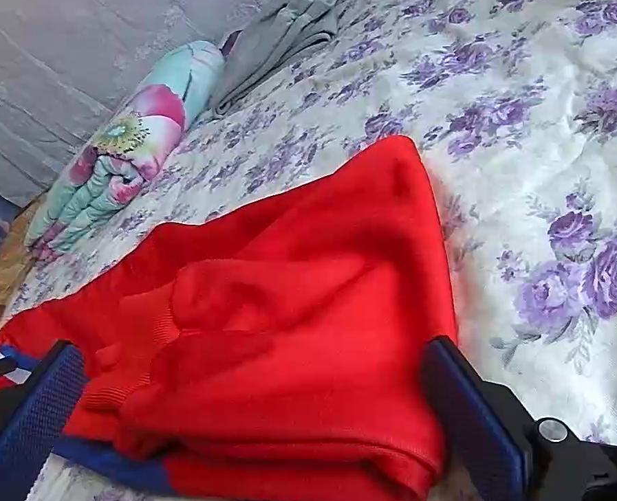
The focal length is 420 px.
- When you look at this picture and think about how far things are from the camera, which would you say is nearer, the spot at 539,349 or the spot at 223,225?
- The spot at 539,349.
- Identify whichever of the spot at 492,249 and the spot at 135,125 lies farther from the camera.
- The spot at 135,125.
- The spot at 479,229: more than 8 cm from the lens or not?
- Yes.
- Is the spot at 18,414 more remote from the camera than the spot at 16,251?
- No.
- Not the pixel distance, the real one: how far is the spot at 492,249 from the spot at 539,349? Answer in centimetres.
- 4.2 cm.
- Estimate the true distance between the spot at 223,225 and the spot at 135,125. Answer in centimetres.
- 43.2 cm.
